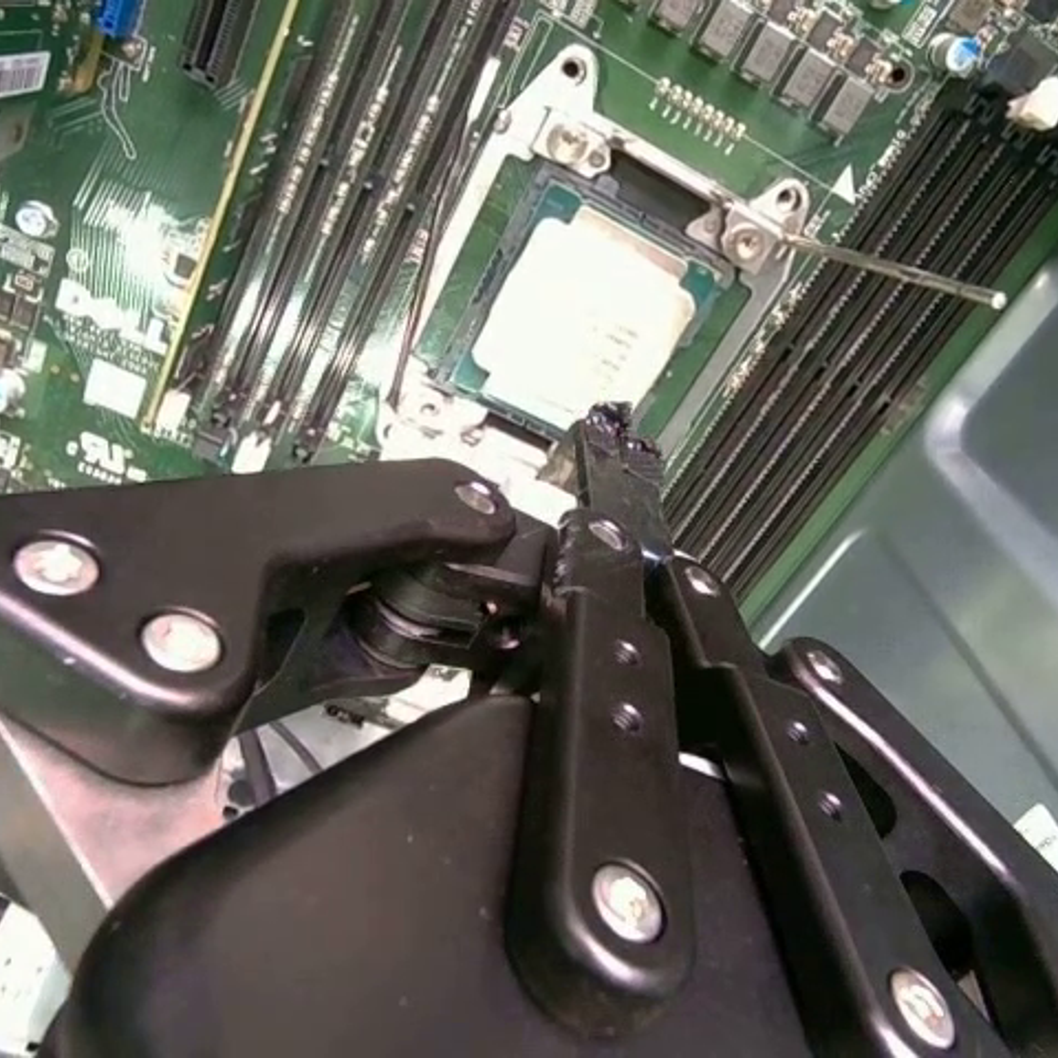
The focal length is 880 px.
1. Can you estimate how wide the cpu actually is (inches)? Answer in a sentence.
The width of the cpu is 1.7 inches.
2. Camera-to-cpu range (inches)? Answer in a sentence.
The range from the camera to the cpu is 8.0 inches.
